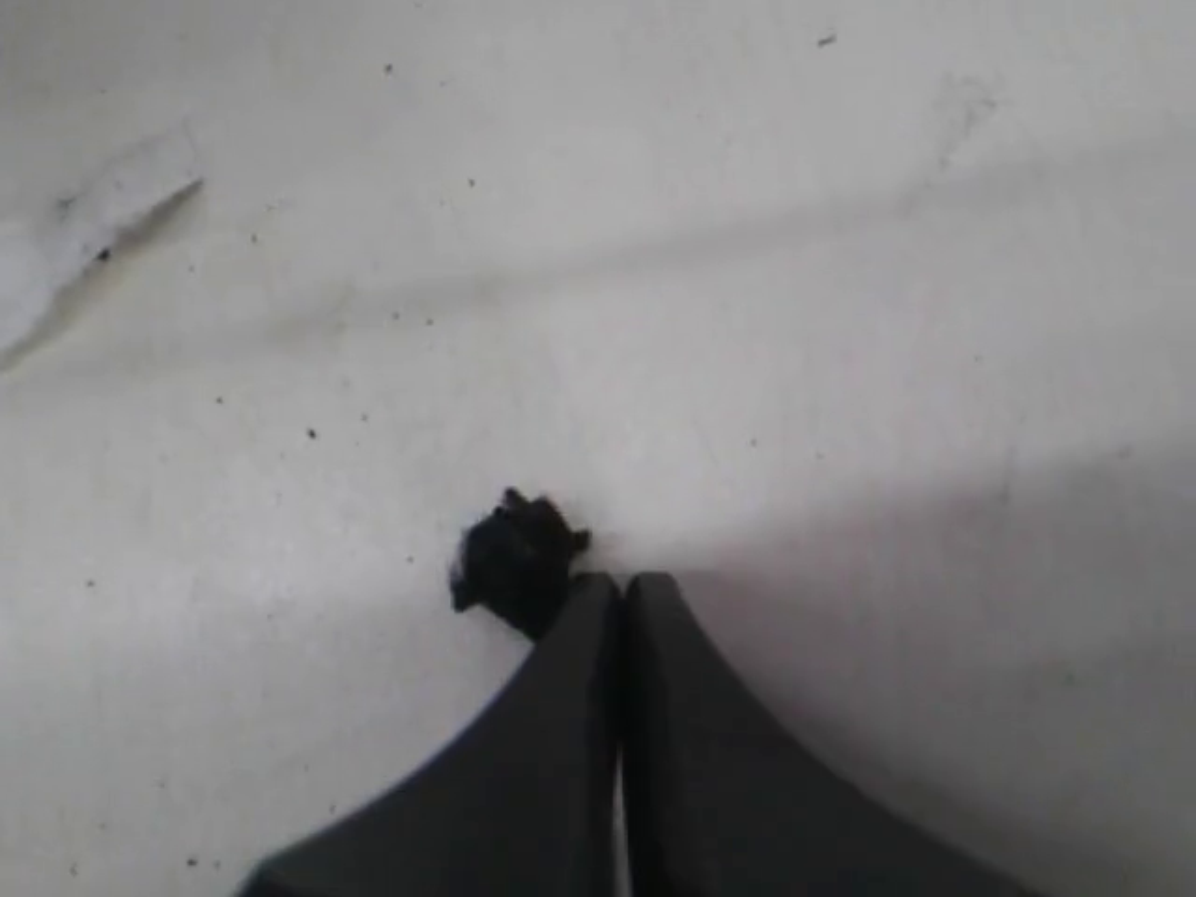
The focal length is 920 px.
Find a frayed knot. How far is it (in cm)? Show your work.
Location: (514, 555)
Edge pixels: (495, 614), (544, 495)
Apparent size = √((544 - 495)² + (614 - 495)²) = 129 px
Actual size ≈ 1.8 cm
Depth = focal length · actual size / apparent size = 920 · 1.8 / 129 = 12.8 cm
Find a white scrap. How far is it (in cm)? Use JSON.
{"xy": [75, 225], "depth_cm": 14.2}
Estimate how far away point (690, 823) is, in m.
0.063
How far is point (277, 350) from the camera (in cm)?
13.9
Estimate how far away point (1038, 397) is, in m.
0.135
